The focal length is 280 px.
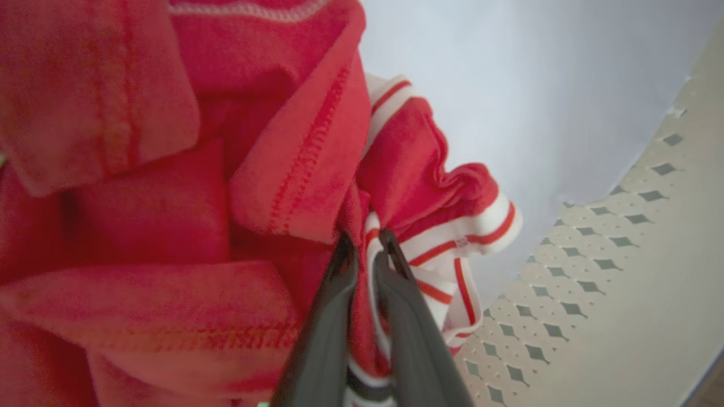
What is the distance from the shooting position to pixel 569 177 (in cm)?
26.8

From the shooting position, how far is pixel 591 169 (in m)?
0.268

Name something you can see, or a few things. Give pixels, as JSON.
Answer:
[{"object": "red clothing", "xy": [294, 170]}, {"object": "perforated basket wall", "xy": [622, 255]}]
